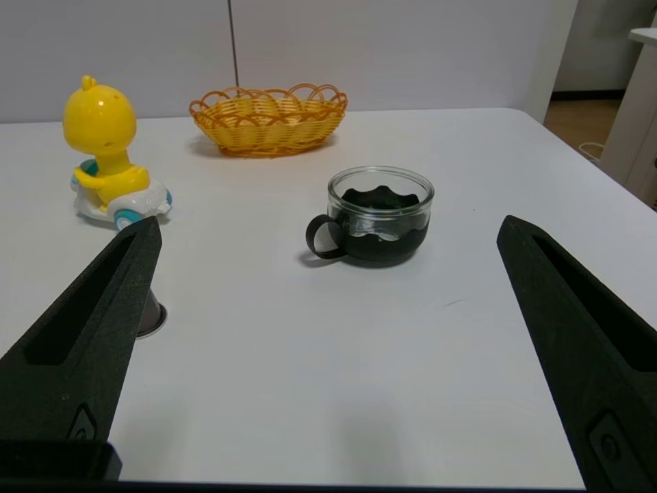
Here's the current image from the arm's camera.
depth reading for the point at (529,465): 21 cm
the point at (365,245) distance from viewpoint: 32 cm
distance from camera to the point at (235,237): 37 cm
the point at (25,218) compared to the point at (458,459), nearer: The point at (458,459)
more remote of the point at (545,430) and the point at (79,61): The point at (79,61)
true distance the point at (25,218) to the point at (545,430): 44 cm
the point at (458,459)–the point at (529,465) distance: 3 cm
